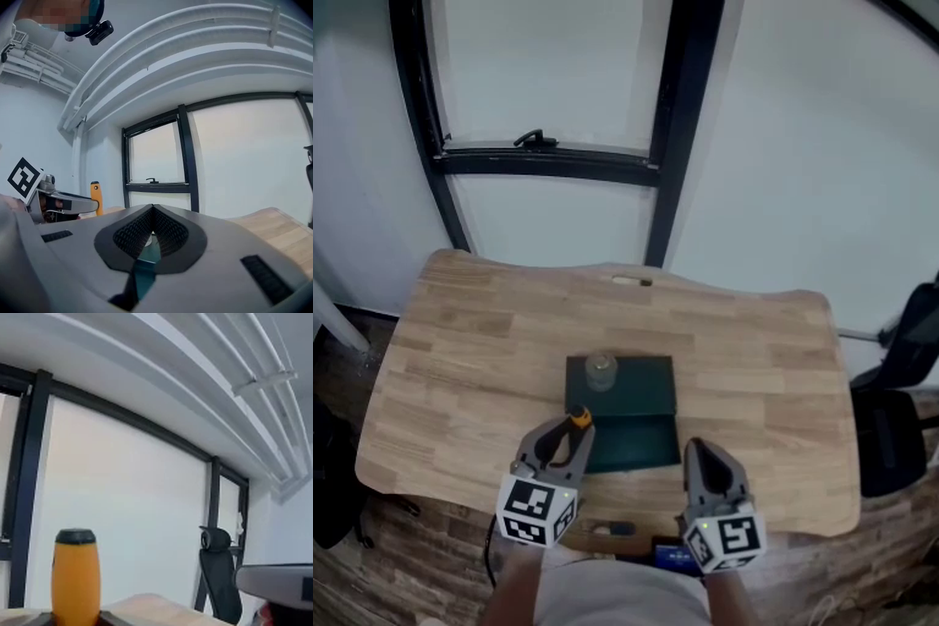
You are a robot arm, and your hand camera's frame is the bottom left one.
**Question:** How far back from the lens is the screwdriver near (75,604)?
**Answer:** 7.8 cm

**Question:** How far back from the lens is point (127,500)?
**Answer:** 119.9 cm

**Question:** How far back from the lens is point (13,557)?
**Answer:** 59.3 cm

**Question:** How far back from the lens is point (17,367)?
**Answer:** 76.3 cm

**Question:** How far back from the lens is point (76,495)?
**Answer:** 94.9 cm

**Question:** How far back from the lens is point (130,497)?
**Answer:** 121.9 cm

